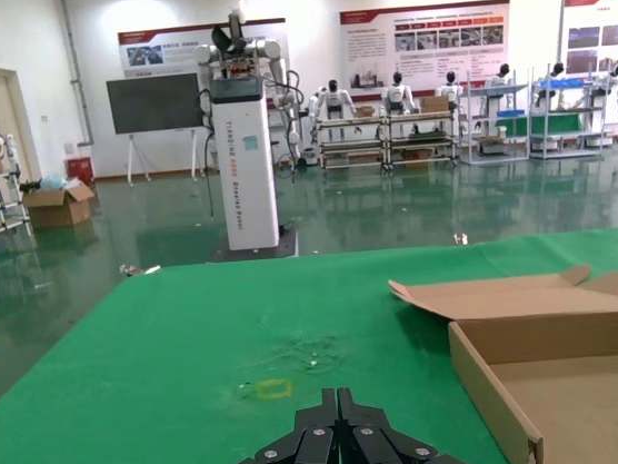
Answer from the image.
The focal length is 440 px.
Give me the depth of the surface at (562, 239). Use meters.
The surface at (562, 239) has a depth from the camera of 0.89 m.
Compute the depth of the surface at (459, 184) in camera coordinates. Use meters.
The surface at (459, 184) lies at roughly 4.67 m from the camera.
How far away from the viewer does the surface at (48, 1) sit (meters)?
The image puts the surface at (48, 1) at a depth of 6.06 m.
Tell me how far it is between the surface at (562, 239) and the surface at (616, 70). Use meters.
The distance separating the surface at (562, 239) and the surface at (616, 70) is roughly 6.63 m.
Between the surface at (22, 206) and the surface at (616, 70), which is at greater depth?
As for the surface at (22, 206) and the surface at (616, 70), the farther away is the surface at (616, 70).
How far apart, point to point, are the surface at (22, 206) and the surface at (459, 184) (meters)?
A string stretched from the surface at (22, 206) to the surface at (459, 184) would measure 4.66 m.
